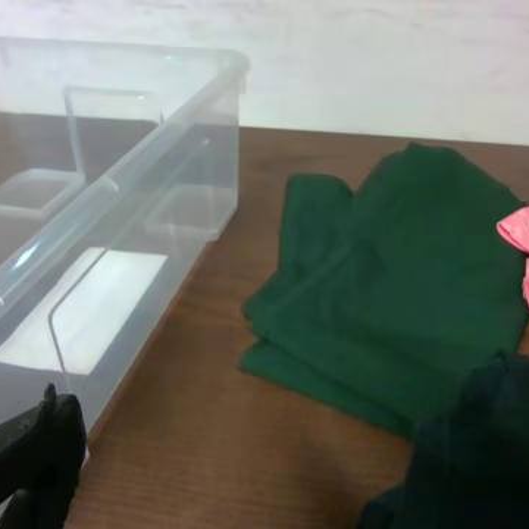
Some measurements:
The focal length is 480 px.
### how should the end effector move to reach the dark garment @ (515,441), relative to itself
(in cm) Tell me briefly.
9.0 cm to the right, 9.5 cm down and 9.4 cm forward, relative to the hand.

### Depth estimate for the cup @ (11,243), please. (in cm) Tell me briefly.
This photo doesn't show any cup.

